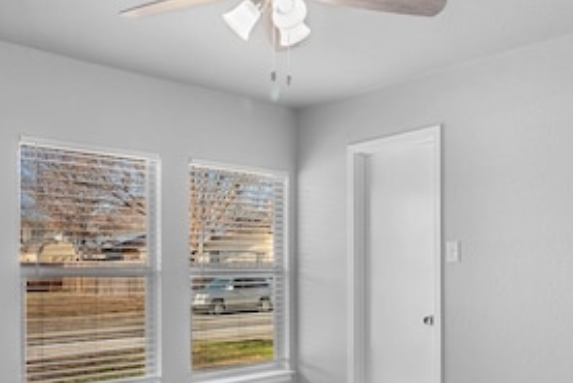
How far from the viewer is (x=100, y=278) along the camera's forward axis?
375 centimetres

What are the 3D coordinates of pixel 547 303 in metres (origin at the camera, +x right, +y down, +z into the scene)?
(1.41, 0.62, 3.42)

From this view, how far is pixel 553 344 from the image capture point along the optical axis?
3368mm

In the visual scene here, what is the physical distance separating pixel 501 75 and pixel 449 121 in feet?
1.28

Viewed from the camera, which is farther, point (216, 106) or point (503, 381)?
point (216, 106)

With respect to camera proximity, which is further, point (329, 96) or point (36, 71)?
point (329, 96)

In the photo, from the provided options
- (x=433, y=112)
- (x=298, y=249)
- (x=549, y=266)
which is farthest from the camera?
(x=298, y=249)

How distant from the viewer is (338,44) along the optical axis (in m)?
3.56

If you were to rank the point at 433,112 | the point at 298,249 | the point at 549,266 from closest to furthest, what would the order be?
the point at 549,266 < the point at 433,112 < the point at 298,249

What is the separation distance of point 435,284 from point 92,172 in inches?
87.4

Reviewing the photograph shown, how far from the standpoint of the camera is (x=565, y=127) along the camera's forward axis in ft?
11.4

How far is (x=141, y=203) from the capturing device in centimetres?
399

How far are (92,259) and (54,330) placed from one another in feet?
1.54

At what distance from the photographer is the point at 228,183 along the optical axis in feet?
14.8

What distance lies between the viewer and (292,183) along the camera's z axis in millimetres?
4871

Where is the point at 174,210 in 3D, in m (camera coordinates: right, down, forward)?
(-0.73, 0.13, 4.10)

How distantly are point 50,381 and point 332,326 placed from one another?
2.00 meters

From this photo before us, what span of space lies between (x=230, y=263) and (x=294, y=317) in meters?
0.72

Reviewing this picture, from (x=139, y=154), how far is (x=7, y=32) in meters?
1.01

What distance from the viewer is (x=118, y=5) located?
3014 mm

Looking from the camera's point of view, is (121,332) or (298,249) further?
(298,249)

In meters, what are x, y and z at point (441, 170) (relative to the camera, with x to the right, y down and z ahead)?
(0.95, -0.11, 3.98)

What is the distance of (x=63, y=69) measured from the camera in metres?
3.68
